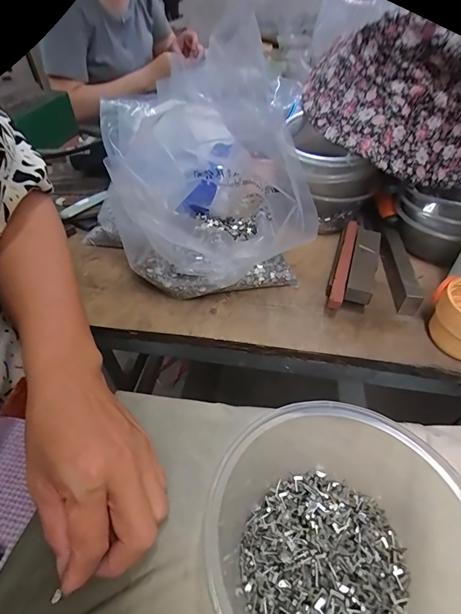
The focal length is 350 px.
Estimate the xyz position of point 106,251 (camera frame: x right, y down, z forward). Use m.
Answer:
(-0.142, -0.064, 0.402)

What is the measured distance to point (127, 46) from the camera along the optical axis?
986 mm

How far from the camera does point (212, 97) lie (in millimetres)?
386

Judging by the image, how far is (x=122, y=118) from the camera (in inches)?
15.82

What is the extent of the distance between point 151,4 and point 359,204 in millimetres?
1011

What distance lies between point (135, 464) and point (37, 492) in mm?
59

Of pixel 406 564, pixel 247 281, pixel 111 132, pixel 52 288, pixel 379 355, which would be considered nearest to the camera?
pixel 406 564

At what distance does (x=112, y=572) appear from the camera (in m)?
0.197

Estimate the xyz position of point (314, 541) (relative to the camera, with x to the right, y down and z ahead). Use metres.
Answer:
(0.052, 0.145, 0.216)

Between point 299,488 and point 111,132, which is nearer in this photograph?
point 299,488

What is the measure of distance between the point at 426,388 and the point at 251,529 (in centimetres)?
22.6

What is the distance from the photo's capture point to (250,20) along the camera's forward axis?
39.4cm

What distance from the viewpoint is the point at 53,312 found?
258mm

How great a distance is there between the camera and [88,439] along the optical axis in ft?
0.659

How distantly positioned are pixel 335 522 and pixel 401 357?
0.149 meters

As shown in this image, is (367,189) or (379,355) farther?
(367,189)

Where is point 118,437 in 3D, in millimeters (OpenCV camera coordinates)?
(-68, 80, 214)

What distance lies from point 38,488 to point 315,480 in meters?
0.177

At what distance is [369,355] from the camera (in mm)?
307

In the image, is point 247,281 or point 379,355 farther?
point 247,281

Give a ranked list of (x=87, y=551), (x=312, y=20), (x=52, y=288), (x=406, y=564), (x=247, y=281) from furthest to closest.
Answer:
1. (x=312, y=20)
2. (x=247, y=281)
3. (x=52, y=288)
4. (x=406, y=564)
5. (x=87, y=551)

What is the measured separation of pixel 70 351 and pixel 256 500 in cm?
16.8

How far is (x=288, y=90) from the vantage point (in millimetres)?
448
